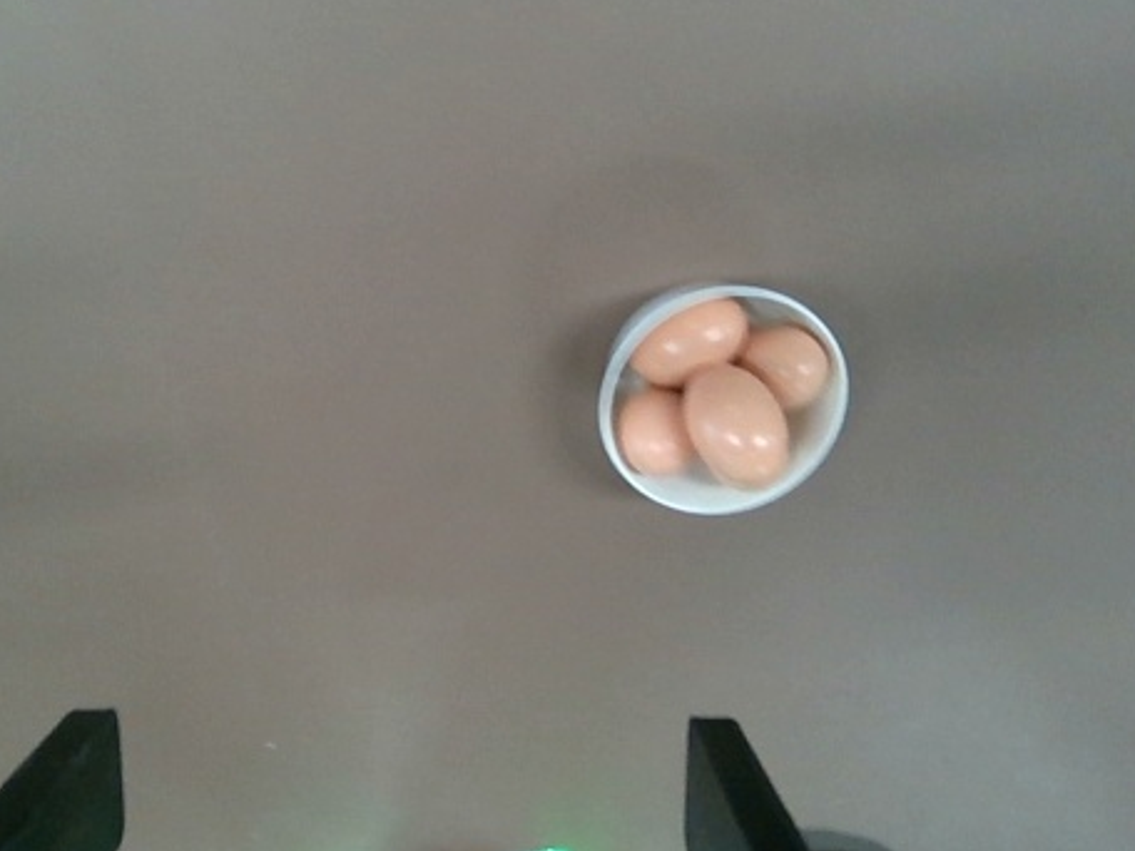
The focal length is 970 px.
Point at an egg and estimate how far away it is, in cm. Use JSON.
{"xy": [733, 414], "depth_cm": 43.9}
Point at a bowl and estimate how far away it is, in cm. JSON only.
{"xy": [695, 493], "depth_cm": 48.6}
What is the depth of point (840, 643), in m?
0.58
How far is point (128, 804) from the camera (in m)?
0.60
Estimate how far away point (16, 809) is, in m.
0.12
